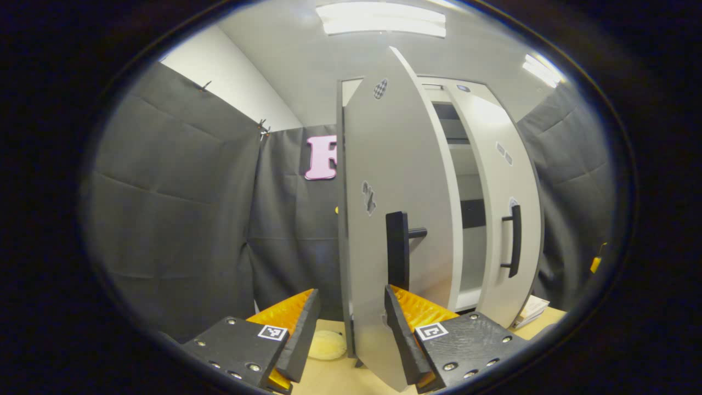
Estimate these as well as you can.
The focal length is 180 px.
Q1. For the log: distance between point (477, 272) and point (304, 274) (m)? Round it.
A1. About 0.81 m, straight-line.

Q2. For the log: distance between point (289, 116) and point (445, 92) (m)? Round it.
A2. About 2.42 m, straight-line.

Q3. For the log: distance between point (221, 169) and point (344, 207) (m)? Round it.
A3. About 0.80 m, straight-line.

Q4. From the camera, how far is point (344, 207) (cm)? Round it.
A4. Roughly 39 cm from the viewpoint.

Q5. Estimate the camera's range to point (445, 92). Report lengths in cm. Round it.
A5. I'd say 34 cm.

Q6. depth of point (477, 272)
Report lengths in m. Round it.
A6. I'd say 0.51 m.

